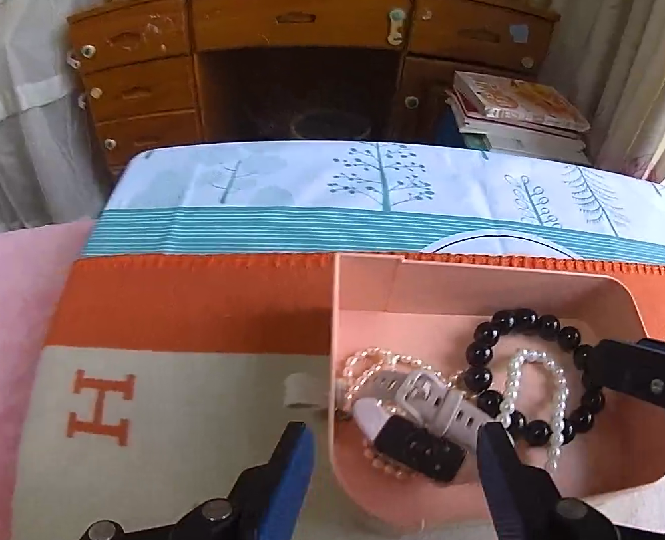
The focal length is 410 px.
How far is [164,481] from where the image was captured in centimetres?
17.8

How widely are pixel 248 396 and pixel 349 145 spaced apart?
247 millimetres

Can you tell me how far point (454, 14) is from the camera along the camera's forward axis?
2.489 ft

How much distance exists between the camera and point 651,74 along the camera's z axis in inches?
17.96

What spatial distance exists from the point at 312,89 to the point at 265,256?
1052 millimetres

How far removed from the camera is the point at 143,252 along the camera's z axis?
28.0cm

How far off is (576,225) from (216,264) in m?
0.289

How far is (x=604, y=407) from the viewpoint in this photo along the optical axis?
0.189 m

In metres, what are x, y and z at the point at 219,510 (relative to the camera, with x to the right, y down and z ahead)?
(-0.026, 0.050, 0.075)

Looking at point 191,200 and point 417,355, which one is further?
point 191,200

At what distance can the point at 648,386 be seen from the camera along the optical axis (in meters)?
0.106

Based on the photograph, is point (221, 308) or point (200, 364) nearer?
point (200, 364)

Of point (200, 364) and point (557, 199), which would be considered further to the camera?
point (557, 199)

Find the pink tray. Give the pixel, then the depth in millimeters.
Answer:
(621,301), 201 millimeters

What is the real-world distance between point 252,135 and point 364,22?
52.6cm

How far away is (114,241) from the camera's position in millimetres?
288

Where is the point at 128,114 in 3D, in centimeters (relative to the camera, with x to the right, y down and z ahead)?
(-56.3, -42.9, 95.8)

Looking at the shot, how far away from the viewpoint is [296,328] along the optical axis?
0.238 m
